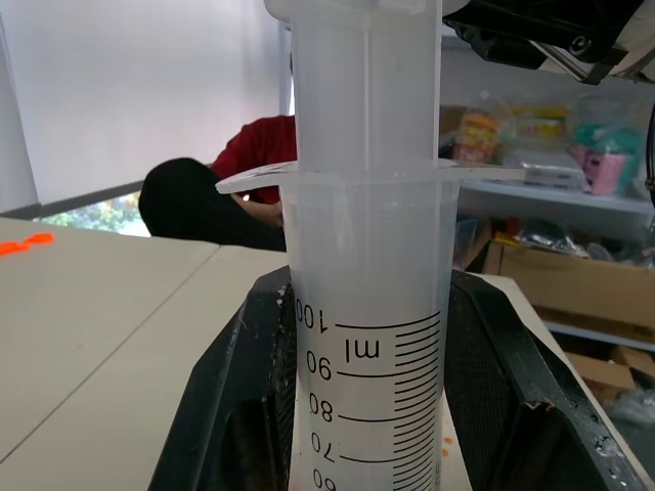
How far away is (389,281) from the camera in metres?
0.074

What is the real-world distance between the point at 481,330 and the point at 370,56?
52mm

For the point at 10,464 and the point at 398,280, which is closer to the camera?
the point at 398,280

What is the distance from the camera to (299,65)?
7.5 cm

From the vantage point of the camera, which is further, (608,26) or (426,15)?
(608,26)

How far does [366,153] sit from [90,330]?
0.347 metres

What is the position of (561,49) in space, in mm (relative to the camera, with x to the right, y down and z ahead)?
(70, -59, 117)

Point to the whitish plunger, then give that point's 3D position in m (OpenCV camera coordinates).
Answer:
(365, 77), at (0.007, -0.030, 0.071)

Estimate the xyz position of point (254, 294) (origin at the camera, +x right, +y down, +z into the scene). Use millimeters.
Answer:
(-15, 10, 82)

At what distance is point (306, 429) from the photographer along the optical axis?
0.091 meters

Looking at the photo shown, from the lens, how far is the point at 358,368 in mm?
78

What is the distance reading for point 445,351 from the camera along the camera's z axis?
3.41 inches

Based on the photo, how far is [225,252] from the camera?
0.528 meters

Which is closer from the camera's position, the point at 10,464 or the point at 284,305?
the point at 284,305

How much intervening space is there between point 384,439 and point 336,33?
0.262 feet

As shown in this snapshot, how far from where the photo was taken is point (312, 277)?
0.259 ft

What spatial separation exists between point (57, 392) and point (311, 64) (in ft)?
0.987

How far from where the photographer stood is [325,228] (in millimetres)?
75
